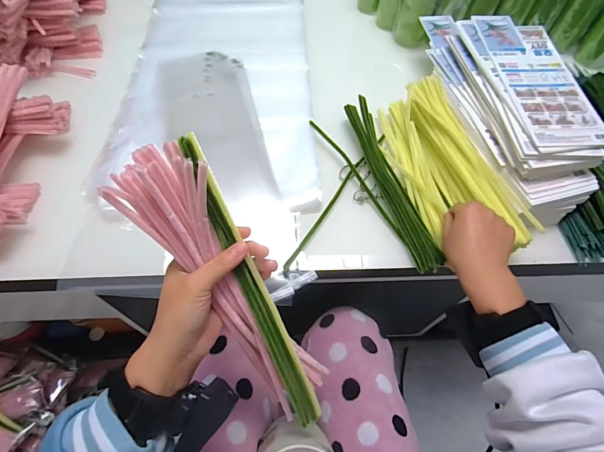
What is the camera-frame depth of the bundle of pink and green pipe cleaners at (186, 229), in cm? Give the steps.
Edge pixels: (117, 173), (319, 416)
True size parallel to the image plane ~ 28.2 cm
Size in pixels = sqrt((319 - 117)**2 + (416 - 173)**2) = 316 px
Focal length ~ 350 px
Distance from the camera = focal length * true size / size in pixels = 350 * 28.2 / 316 = 31.2 cm
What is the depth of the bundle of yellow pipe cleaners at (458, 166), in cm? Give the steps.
Edge pixels: (411, 83), (519, 248)
True size parallel to the image plane ~ 28.9 cm
Size in pixels = sqrt((519 - 411)**2 + (248 - 83)**2) = 197 px
Distance from the camera = focal length * true size / size in pixels = 350 * 28.9 / 197 = 51.3 cm
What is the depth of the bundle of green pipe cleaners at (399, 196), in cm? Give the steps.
Edge pixels: (350, 104), (433, 270)
True size parallel to the image plane ~ 26.9 cm
Size in pixels = sqrt((433 - 350)**2 + (270 - 104)**2) = 186 px
Distance from the camera = focal length * true size / size in pixels = 350 * 26.9 / 186 = 50.6 cm
